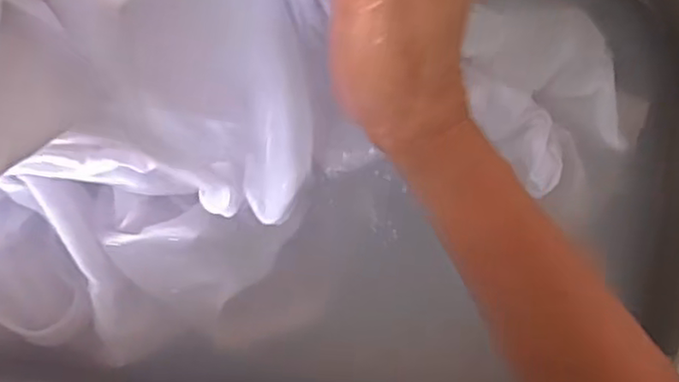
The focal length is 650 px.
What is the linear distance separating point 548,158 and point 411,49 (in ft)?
0.833

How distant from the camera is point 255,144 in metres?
0.381

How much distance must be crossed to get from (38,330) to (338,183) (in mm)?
205

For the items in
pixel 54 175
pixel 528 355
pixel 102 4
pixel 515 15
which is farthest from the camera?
pixel 515 15

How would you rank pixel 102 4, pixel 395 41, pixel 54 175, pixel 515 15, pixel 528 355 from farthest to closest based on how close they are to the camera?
pixel 515 15, pixel 54 175, pixel 528 355, pixel 102 4, pixel 395 41

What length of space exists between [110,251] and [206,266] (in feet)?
0.187

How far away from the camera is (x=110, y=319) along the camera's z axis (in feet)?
1.396

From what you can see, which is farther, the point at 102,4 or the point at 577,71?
the point at 577,71

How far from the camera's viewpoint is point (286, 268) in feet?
1.432

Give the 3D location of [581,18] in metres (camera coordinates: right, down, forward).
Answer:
(0.173, -0.123, 0.448)

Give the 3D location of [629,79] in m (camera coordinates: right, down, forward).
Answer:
(0.211, -0.082, 0.451)

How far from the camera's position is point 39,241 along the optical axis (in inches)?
17.04

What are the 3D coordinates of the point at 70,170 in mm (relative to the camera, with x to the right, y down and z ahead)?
(-156, -12, 411)

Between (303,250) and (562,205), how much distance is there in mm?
179

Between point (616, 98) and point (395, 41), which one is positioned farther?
point (616, 98)

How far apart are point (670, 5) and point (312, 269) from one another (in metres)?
0.299

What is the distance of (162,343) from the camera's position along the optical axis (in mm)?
430

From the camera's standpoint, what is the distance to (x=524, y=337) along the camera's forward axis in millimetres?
286

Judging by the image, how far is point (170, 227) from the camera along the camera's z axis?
0.426 metres

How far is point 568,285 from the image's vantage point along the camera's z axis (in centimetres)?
25.9

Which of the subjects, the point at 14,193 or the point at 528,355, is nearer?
the point at 528,355

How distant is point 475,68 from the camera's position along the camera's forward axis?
0.424 m

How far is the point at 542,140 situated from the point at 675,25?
0.119 m
